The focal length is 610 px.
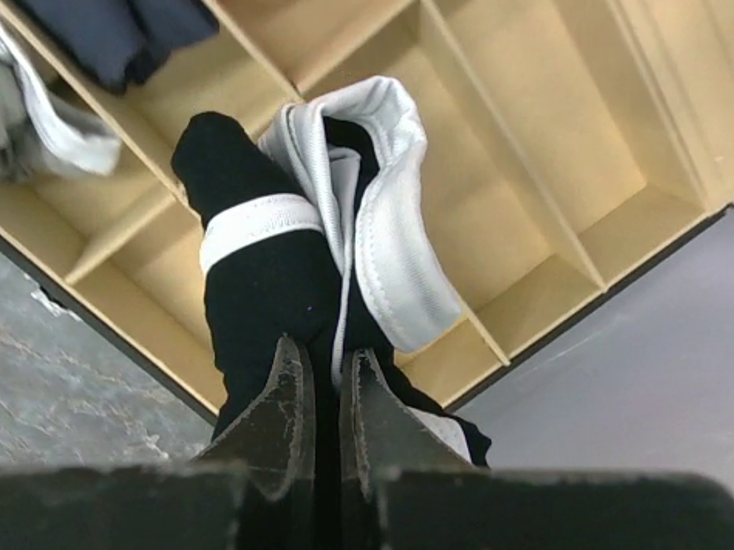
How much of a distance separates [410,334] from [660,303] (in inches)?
10.47

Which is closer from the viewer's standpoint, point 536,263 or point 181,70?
point 181,70

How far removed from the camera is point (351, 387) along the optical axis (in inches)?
4.36

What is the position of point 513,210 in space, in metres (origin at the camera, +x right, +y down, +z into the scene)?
(0.075, -0.033, 0.314)

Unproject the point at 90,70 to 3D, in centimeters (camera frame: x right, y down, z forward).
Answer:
(-9.7, -7.2, 20.6)

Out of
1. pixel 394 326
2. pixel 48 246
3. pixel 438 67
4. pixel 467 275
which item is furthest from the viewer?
pixel 467 275

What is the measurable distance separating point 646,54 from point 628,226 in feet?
0.30

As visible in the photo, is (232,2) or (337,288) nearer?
(337,288)

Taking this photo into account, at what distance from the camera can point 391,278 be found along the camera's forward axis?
0.14 metres

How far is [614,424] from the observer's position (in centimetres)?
30.3

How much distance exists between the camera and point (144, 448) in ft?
1.09

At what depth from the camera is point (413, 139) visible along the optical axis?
5.86 inches

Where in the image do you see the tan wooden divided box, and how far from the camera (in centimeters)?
[552, 71], 28.5 centimeters

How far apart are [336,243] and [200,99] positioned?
0.15m

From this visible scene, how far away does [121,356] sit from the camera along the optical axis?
11.97 inches

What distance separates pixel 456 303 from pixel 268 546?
0.332ft

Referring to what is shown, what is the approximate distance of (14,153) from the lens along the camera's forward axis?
224 mm

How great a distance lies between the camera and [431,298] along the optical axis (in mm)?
138
